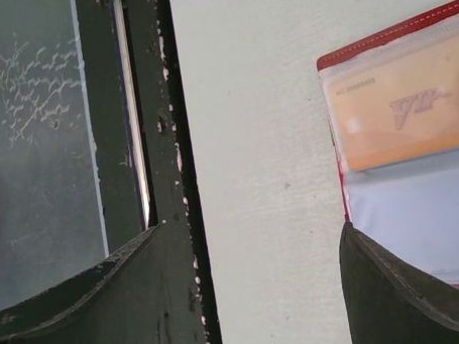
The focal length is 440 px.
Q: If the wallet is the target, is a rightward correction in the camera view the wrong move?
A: no
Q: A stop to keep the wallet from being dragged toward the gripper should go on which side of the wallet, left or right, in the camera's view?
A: left
